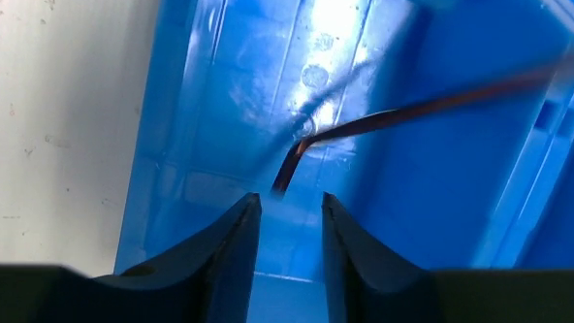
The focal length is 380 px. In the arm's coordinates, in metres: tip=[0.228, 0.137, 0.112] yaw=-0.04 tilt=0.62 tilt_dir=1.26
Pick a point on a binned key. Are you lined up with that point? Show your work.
Binned key: pixel (383, 123)
Going straight down, the gripper lands at: (267, 139)
Offset right in the picture ~ 0.078 m
Offset up in the picture ~ 0.008 m
Picture right, in the arm's axes = (cos(yaw), sin(yaw)) = (cos(-0.04), sin(-0.04)) = (0.999, -0.040)
Picture up, in the arm's axes = (-sin(yaw), cos(yaw)) = (0.040, 0.999)
Move = offset right * picture right + offset up * picture up = 0.078 * (0.999, -0.040) + 0.008 * (0.040, 0.999) = (0.078, 0.005) m
Target = tip + move = (0.228, 0.137) + (0.078, 0.005) = (0.306, 0.142) m
Distance to move = sqrt(0.078**2 + 0.005**2) = 0.078 m
Lined up (within 0.02 m)? 0.078 >= 0.02, so no
